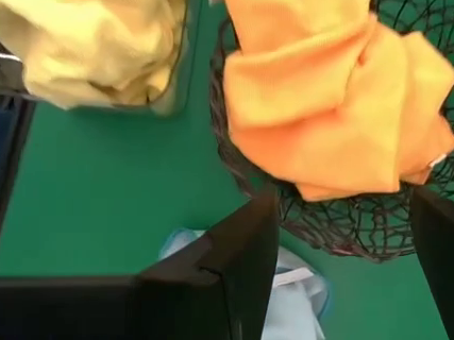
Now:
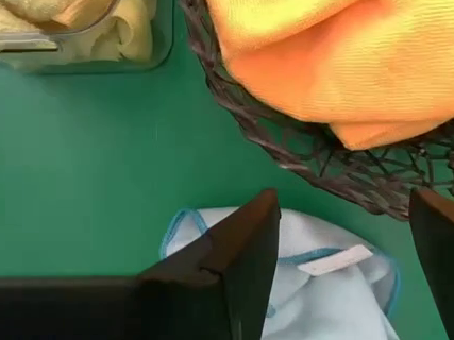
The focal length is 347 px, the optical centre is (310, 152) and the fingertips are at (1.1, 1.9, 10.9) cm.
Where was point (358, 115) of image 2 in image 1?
[313, 180]
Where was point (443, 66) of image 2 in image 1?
[367, 161]
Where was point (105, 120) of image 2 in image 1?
[126, 152]
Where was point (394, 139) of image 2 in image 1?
[336, 197]
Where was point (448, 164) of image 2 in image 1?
[372, 217]
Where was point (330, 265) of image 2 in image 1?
[281, 279]
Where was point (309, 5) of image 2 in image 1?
[290, 110]
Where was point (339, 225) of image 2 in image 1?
[292, 252]
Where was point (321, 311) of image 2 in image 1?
[273, 314]
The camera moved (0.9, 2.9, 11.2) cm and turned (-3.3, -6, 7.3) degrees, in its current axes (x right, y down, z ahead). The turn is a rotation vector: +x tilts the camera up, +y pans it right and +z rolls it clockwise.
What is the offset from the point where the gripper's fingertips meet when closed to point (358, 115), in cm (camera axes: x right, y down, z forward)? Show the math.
In image 1: (313, 180)
Lens distortion: small
Without the rotation = (313, 180) rotated by (3.3, 6, -7.3) degrees = (352, 157)
Parallax in y = 157 - 115 = 42 px
Pixels from centre = 157 - 152 = 5 px
Depth = (focal length * move down - pixels from centre * move ahead) / parallax = (347 * 2.9 - 5 * 11.2) / 42 = (1006.3 - 56) / 42 = 950.3 / 42 = 22.6 cm
Right of the camera = (x - centre x) * depth / focal length = (358 - 310) * 22.6 / 347 = 3.1 cm
Down from the camera = (y - centre y) * depth / focal length = (115 - 152) * 22.6 / 347 = -2.4 cm
From the fingertips = (right, down, depth) - fingertips = (3.1, -2.4, 22.6) - (1.1, 1.9, 10.9) = (2.0, -4.3, 11.7) cm
Between the fingers? no
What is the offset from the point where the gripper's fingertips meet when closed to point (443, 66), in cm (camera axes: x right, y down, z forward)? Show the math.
In image 1: (367, 161)
Lens distortion: small
Without the rotation = (367, 161) rotated by (3.3, 6, -7.3) degrees = (405, 131)
Parallax in y = 131 - 66 = 65 px
Pixels from centre = 131 - 152 = -21 px
Depth = (focal length * move down - pixels from centre * move ahead) / parallax = (347 * 2.9 - (-21) * 11.2) / 65 = (1006.3 - (-235.2)) / 65 = 1241.5 / 65 = 19.1 cm
Right of the camera = (x - centre x) * depth / focal length = (443 - 310) * 19.1 / 347 = 7.3 cm
Down from the camera = (y - centre y) * depth / focal length = (66 - 152) * 19.1 / 347 = -4.7 cm
From the fingertips = (right, down, depth) - fingertips = (7.3, -4.7, 19.1) - (1.1, 1.9, 10.9) = (6.2, -6.6, 8.2) cm
Between the fingers? no
